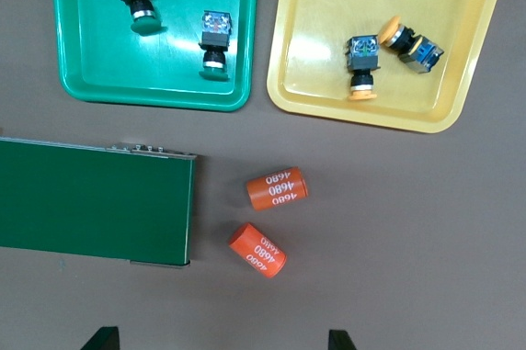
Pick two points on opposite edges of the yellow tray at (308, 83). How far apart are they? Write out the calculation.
True span ≈ 26.5 cm
Edge pixels: (270, 59), (476, 59)
Span in pixels = 476 - 270 = 206 px
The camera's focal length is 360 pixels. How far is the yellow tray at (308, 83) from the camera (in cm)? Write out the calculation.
Depth = focal length × true span / span in pixels = 360 × 26.5 / 206 = 46.3 cm
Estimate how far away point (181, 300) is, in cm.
59.5
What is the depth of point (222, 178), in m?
0.532
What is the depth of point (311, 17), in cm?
46.5
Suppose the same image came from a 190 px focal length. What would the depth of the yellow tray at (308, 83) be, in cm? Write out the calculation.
Depth = focal length × true span / span in pixels = 190 × 26.5 / 206 = 24.4 cm
